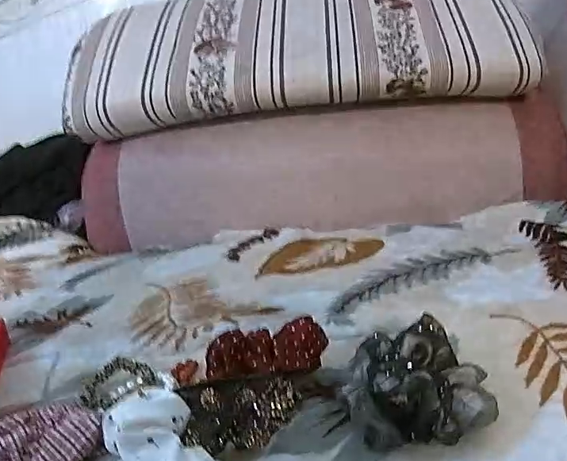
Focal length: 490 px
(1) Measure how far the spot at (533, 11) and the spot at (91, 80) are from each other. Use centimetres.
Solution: About 86.1 cm
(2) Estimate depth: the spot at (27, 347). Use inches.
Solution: About 17.8 in
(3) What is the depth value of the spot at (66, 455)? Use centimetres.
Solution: About 25.2 cm
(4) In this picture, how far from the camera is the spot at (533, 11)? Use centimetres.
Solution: About 86.6 cm
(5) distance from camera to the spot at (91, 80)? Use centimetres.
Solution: About 73.9 cm
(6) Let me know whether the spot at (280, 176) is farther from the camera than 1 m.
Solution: No
